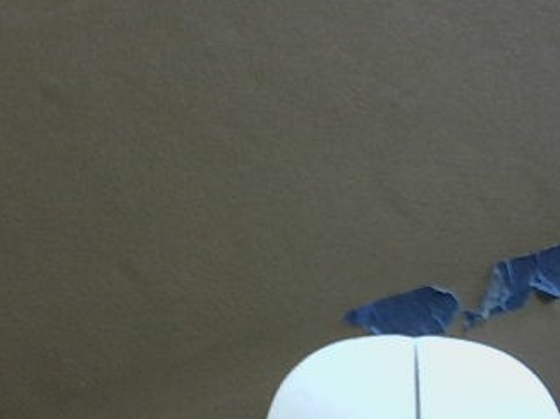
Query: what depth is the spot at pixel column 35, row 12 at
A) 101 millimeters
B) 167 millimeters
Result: B
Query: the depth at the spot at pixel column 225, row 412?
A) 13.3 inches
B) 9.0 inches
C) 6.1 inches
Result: C
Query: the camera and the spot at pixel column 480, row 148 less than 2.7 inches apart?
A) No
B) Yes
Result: A
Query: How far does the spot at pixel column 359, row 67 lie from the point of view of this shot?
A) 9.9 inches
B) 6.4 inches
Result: B
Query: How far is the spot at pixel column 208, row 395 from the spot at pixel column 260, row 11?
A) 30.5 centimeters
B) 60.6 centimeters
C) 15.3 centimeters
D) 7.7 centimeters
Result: D
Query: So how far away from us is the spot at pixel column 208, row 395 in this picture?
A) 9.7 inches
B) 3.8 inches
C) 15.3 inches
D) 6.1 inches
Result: D
